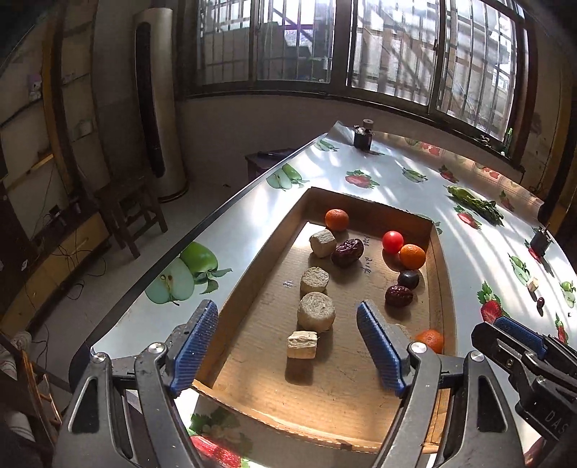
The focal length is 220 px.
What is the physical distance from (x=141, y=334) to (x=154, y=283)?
55mm

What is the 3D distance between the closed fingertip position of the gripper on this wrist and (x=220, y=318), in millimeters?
71

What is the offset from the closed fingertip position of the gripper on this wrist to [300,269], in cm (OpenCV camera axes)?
(1.5, -0.4, 11.9)

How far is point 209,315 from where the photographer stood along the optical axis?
102 millimetres

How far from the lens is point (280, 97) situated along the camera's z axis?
1.20 metres

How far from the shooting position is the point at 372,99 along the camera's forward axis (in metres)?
1.10

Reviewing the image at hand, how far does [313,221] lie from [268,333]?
0.592 feet

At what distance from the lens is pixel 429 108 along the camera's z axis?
961mm

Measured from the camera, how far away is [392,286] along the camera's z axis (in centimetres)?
21.3

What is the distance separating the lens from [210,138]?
5.170 feet

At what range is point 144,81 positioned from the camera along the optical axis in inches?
39.79

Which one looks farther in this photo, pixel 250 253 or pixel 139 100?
pixel 139 100

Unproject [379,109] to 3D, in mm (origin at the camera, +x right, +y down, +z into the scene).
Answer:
(524, -764, 1022)

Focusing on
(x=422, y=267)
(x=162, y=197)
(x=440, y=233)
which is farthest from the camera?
(x=162, y=197)

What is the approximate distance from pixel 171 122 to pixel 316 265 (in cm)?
178.6

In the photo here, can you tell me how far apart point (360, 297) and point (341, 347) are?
6.2cm

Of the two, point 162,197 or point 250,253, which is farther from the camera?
point 162,197

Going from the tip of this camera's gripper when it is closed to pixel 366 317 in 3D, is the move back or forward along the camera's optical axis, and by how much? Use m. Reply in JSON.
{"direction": "back", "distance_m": 0.034}

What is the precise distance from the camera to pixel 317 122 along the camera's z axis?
4.015 ft

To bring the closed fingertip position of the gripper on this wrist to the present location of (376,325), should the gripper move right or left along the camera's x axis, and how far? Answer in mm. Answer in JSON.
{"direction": "right", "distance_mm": 39}

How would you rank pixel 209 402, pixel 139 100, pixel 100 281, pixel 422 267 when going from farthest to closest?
pixel 139 100 → pixel 100 281 → pixel 422 267 → pixel 209 402

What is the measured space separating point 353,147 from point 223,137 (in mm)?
1269

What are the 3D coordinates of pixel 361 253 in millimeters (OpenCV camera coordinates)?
(85, 13, 249)

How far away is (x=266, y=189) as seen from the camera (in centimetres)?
34.5

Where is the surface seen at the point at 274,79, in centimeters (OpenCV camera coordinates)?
(-10.0, -121.7, 131.7)

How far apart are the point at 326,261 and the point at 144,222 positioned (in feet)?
5.40
